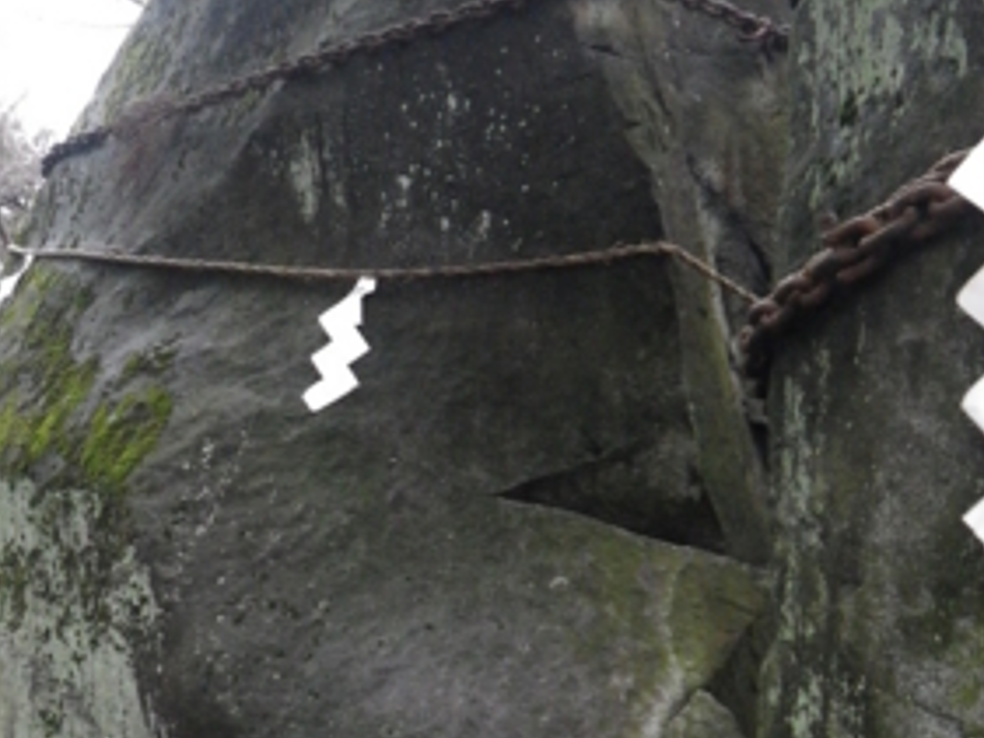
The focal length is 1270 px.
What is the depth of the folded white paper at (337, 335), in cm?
270.0
